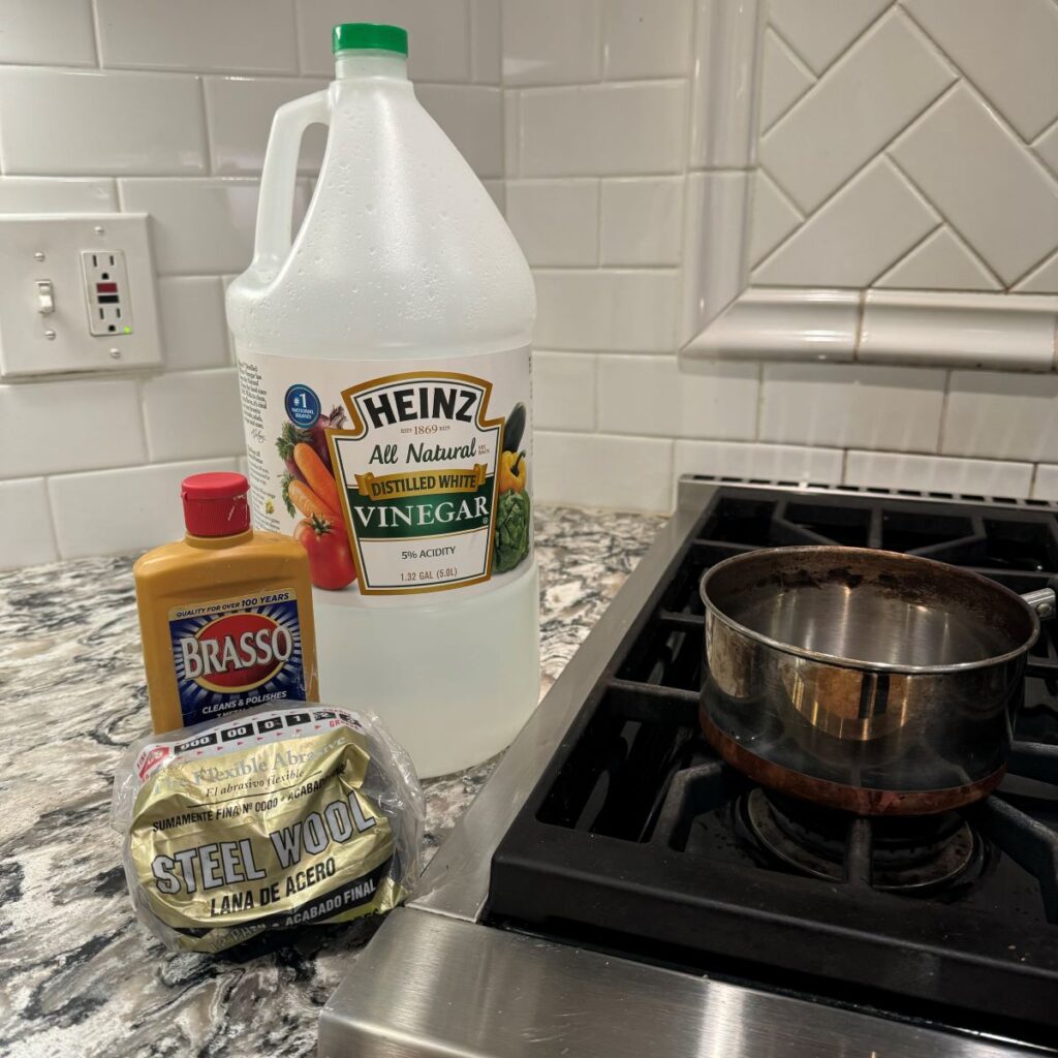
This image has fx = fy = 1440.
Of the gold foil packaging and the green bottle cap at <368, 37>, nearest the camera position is the gold foil packaging.
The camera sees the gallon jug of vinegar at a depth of 65.7 cm.
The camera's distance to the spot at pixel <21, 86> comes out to 90.5 cm.
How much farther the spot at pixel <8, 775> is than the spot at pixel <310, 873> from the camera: 14.0 cm.
